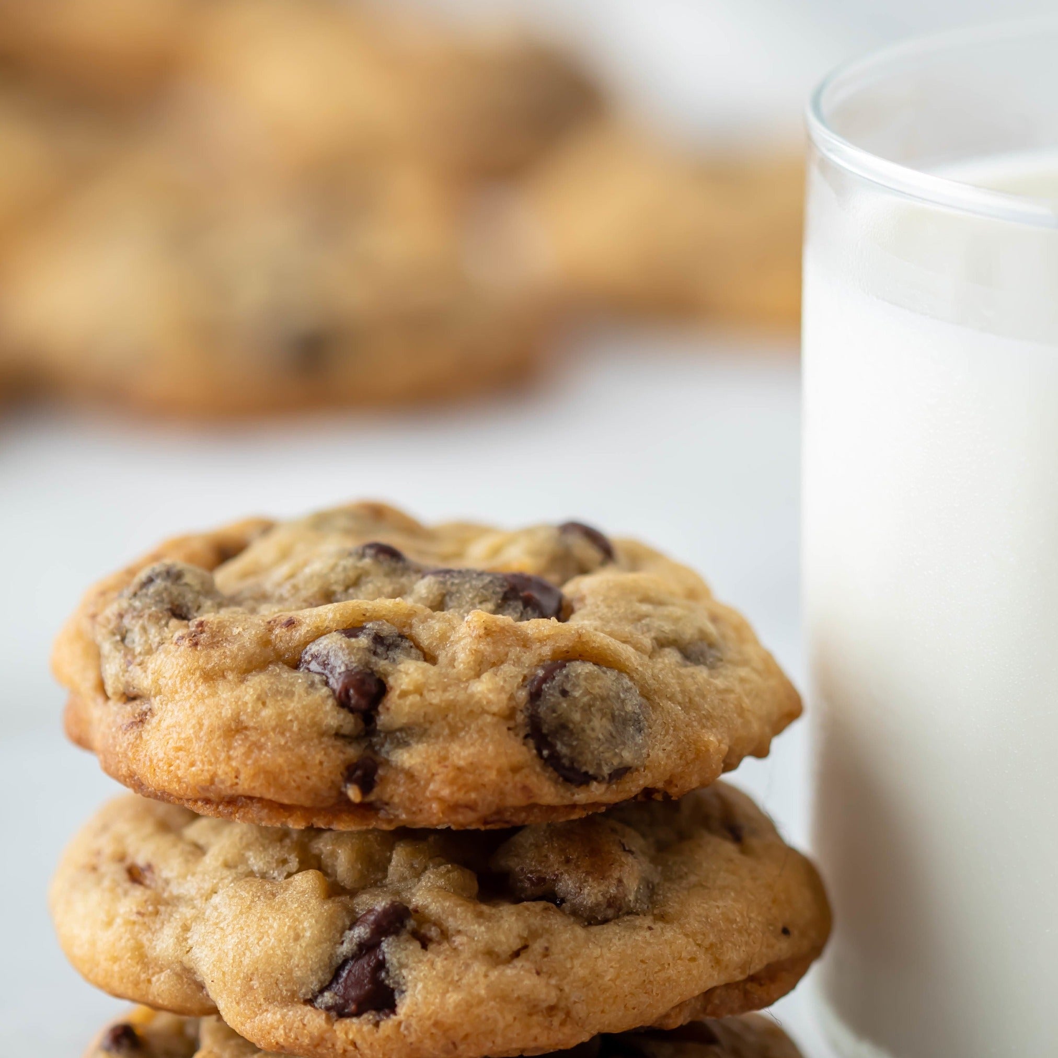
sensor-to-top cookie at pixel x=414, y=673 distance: 20.2 cm
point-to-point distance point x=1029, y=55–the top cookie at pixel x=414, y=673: 10.8 cm
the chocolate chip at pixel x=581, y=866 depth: 21.1 cm
